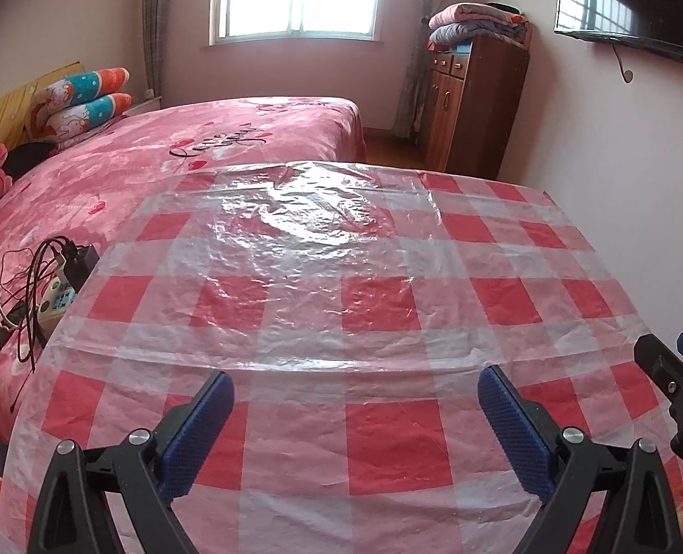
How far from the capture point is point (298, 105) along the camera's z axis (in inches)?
46.48

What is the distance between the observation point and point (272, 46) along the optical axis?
192.0cm

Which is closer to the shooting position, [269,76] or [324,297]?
[324,297]

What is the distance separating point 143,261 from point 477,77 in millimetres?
1509

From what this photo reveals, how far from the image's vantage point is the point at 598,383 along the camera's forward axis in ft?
0.546

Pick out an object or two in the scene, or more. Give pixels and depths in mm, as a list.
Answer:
- wooden cabinet (474,106): 1212 mm
- table (395,439): 149 mm
- pink cover (201,146): 751 mm

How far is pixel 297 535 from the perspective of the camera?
10.8cm

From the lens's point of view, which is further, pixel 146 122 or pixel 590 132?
pixel 146 122

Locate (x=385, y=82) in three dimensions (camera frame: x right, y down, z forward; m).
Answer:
(0.337, -1.569, 2.069)

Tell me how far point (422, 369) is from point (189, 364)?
0.505 ft

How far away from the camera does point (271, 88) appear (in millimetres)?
2155

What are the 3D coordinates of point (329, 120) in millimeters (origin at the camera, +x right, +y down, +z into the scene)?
(-48, -554, 977)

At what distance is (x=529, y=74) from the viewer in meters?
1.006

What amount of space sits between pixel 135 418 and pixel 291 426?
102 millimetres

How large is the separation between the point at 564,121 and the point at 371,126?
5.770 feet

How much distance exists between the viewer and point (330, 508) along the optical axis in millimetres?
120

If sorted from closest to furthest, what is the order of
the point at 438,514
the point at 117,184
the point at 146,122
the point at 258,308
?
the point at 438,514, the point at 258,308, the point at 117,184, the point at 146,122

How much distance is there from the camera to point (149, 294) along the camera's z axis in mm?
223
